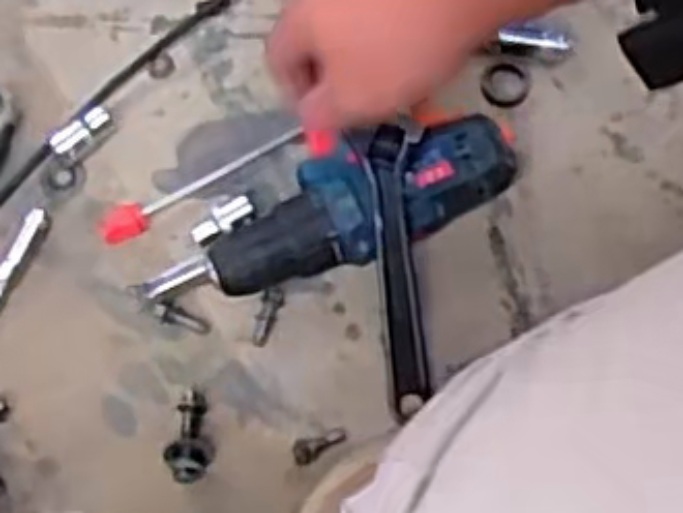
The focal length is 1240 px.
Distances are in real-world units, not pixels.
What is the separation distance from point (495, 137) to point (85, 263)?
0.816ft

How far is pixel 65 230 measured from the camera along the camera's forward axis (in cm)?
73.5

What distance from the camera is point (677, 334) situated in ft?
0.784

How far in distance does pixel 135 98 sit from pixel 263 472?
24.5cm

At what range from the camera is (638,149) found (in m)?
0.737

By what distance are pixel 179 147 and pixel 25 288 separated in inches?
4.86

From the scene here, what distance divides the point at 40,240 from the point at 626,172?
1.146 ft

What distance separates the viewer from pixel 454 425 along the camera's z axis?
0.257 m

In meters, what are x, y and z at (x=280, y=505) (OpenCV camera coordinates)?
(-0.034, 0.138, 0.693)

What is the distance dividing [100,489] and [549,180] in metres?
0.313

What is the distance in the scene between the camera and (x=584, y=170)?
735mm

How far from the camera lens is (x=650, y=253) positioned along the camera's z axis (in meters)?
0.726

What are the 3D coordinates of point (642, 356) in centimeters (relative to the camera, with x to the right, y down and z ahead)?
(5.8, 1.9, 23.8)

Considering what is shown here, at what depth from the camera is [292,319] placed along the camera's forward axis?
2.344ft

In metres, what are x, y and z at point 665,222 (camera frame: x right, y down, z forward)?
(0.190, -0.020, 0.730)

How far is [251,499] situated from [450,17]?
305 millimetres

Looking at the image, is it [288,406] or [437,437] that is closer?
[437,437]

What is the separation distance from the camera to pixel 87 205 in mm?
738

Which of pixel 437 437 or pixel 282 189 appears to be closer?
pixel 437 437

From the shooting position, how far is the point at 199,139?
755mm
